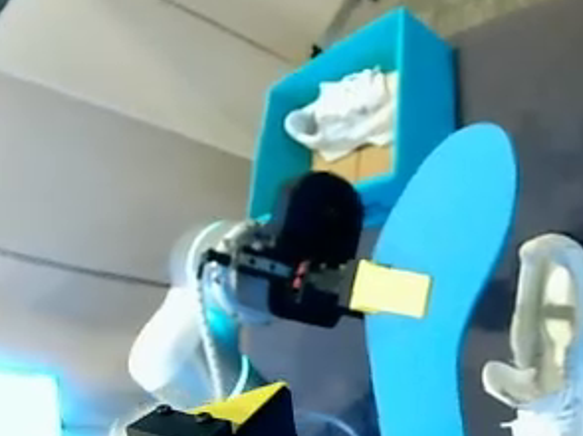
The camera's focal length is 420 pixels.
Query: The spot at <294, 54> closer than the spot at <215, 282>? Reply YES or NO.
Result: NO
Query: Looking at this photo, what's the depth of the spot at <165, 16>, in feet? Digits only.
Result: 6.5
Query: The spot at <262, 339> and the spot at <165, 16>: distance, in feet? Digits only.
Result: 5.9
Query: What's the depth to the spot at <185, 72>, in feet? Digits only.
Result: 6.5
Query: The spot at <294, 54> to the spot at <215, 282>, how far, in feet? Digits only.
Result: 7.9
